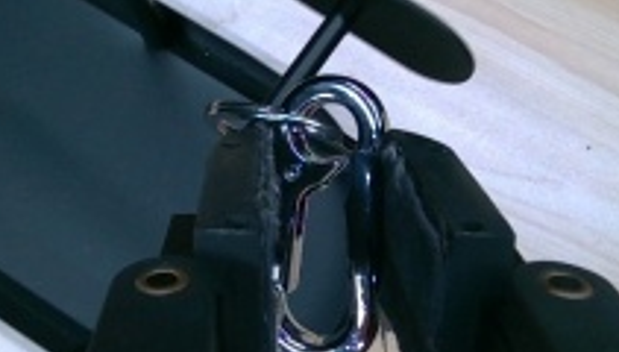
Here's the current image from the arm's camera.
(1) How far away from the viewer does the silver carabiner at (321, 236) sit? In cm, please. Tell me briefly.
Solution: Approximately 30.1 cm.
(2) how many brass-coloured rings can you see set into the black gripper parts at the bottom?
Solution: there are two brass-coloured rings.
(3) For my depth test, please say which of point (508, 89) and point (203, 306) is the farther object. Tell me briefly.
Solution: Point (508, 89) is further away.
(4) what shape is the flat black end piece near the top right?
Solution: a long rounded oval
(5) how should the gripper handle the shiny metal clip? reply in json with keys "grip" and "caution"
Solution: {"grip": "hold it firmly by its sides between the jaws", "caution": "it's smooth metal and could slip or twist, so move it slowly"}
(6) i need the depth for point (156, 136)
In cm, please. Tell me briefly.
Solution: Roughly 30.5 cm from the viewpoint.
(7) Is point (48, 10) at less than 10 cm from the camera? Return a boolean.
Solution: false
